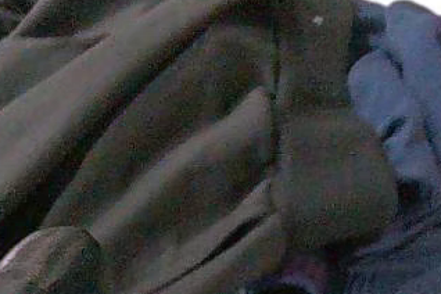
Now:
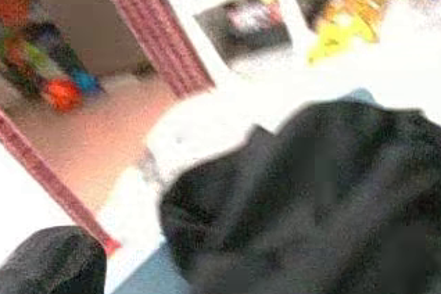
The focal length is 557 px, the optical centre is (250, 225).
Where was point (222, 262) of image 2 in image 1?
[27, 48]
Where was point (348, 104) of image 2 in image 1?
out of view
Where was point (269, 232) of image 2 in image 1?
[92, 23]
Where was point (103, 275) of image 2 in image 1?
on the gripper
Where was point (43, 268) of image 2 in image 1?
on the gripper
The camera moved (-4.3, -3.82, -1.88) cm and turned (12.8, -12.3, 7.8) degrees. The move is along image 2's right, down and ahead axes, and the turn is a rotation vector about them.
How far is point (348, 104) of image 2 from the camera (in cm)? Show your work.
In image 1: out of view, so can't triangulate
Estimated depth ≈ 45.2 cm
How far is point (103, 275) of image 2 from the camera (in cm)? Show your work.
In image 1: it moves with the camera, so can't triangulate
Estimated depth ≈ 9.6 cm
